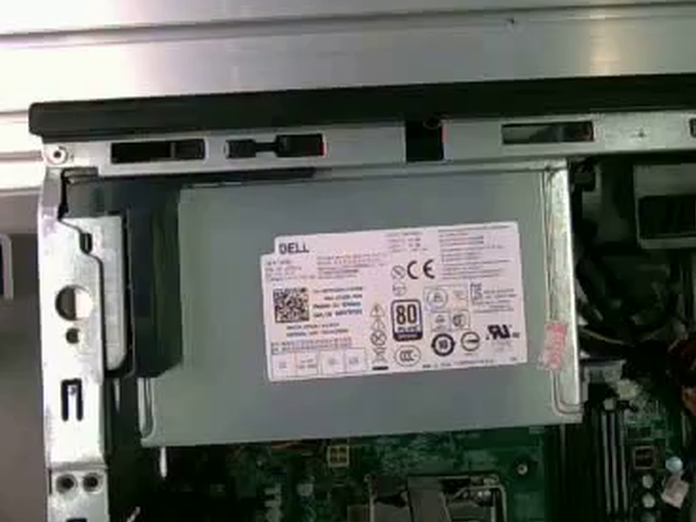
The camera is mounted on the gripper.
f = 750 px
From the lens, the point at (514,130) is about 0.21 metres away.
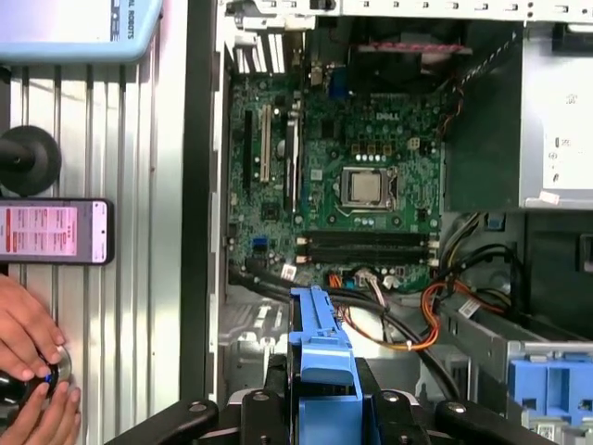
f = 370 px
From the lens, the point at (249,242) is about 0.42 metres away.
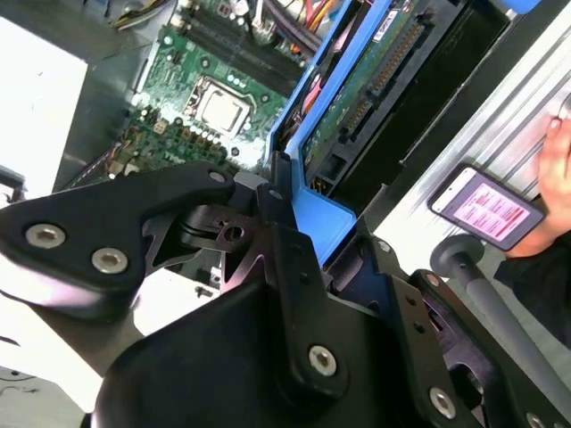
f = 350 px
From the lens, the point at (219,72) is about 0.39 metres away.
